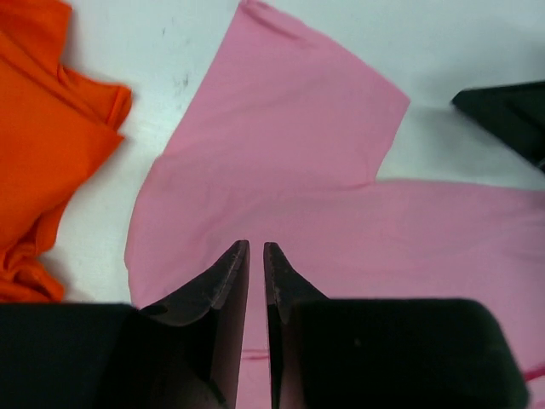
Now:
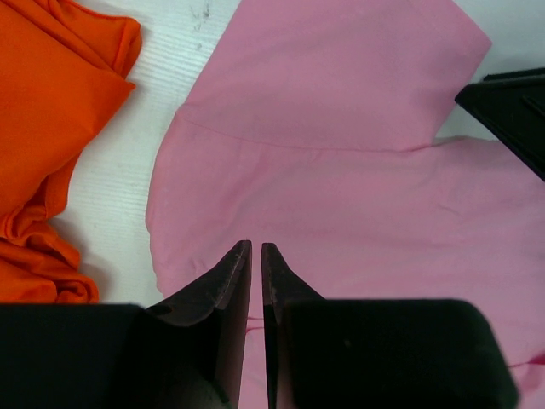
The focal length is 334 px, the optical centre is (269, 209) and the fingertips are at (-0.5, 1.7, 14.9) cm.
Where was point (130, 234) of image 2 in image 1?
[113, 270]
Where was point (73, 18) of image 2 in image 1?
[77, 85]
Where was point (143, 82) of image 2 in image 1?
[131, 135]
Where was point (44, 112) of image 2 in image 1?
[45, 159]
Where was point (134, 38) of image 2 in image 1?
[126, 101]
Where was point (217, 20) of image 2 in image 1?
[194, 87]
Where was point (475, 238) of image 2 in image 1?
[424, 265]
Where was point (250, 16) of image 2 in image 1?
[220, 83]
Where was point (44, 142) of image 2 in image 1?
[43, 184]
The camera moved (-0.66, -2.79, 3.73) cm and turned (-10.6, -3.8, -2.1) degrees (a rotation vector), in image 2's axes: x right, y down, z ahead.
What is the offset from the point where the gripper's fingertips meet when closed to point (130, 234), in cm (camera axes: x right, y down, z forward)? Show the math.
Match in image 1: (113, 270)
Lens distortion: small
Corrected for the turn = (113, 270) rotated by (10.6, 3.8, 2.1) degrees = (140, 202)
Disparity in y = 202 - 234 = -32 px
Pixels from centre = 202 - 209 = -7 px
Depth = (focal length * move down - pixels from centre * move ahead) / disparity = (334 * (-2.79) - (-7) * 3.73) / (-32) = (-931.86 - (-26.11)) / (-32) = -905.75 / (-32) = 28.3 cm
Right of the camera = (x - centre x) * depth / focal length = (130 - 269) * 28.3 / 334 = -11.8 cm
Down from the camera = (y - centre y) * depth / focal length = (234 - 209) * 28.3 / 334 = 2.1 cm
Offset = (right, down, depth) - fingertips = (-11.8, 2.1, 28.3) - (-0.5, 1.7, 14.9) = (-11.3, 0.4, 13.4) cm
Between the fingers? no
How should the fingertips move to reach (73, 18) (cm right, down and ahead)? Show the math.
Match in image 1: (77, 85)
Lens distortion: small
Corrected for the turn = (77, 85) rotated by (10.6, 3.8, 2.1) degrees = (95, 8)
Disparity in x = 95 - 73 = 22 px
Pixels from centre = 95 - 269 = -174 px
Depth = (focal length * move right - pixels from centre * move ahead) / disparity = (334 * (-0.66) - (-174) * 3.73) / 22 = (-220.44 - (-649.02)) / 22 = 428.58 / 22 = 19.5 cm
Right of the camera ~ -11.6 cm
Down from the camera ~ -11.4 cm
Offset = (right, down, depth) - fingertips = (-11.6, -11.4, 19.5) - (-0.5, 1.7, 14.9) = (-11.1, -13.1, 4.6) cm
Between the fingers? no
